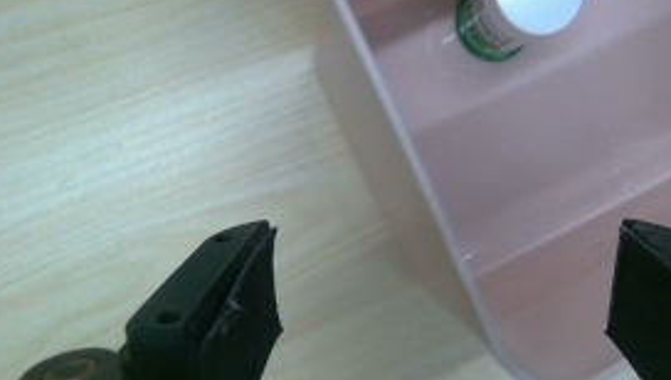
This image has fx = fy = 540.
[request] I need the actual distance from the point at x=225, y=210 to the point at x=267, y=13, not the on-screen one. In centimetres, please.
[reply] 9.5 centimetres
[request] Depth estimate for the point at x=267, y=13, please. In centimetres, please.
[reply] Somewhere near 26.0 centimetres.
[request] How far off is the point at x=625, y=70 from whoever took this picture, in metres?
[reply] Maybe 0.275 metres.
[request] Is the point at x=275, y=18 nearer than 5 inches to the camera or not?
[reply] no
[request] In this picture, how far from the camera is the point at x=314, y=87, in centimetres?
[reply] Somewhere near 26.3 centimetres.
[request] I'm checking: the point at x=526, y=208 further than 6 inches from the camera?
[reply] yes
